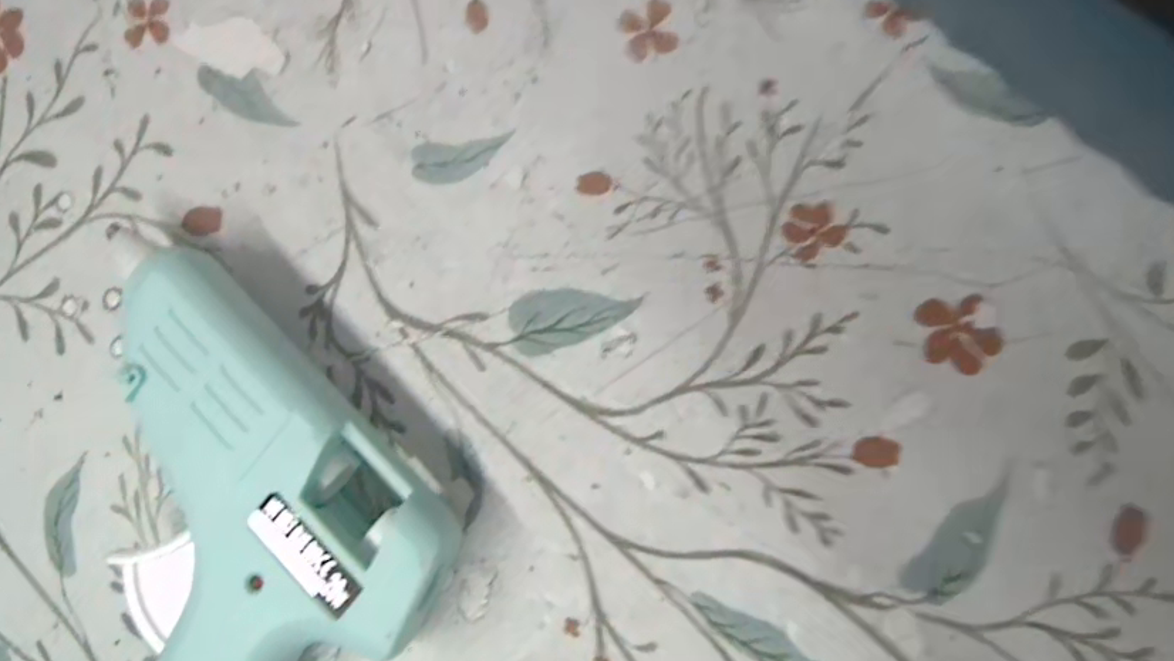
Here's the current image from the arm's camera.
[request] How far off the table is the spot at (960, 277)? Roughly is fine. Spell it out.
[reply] Zero centimetres
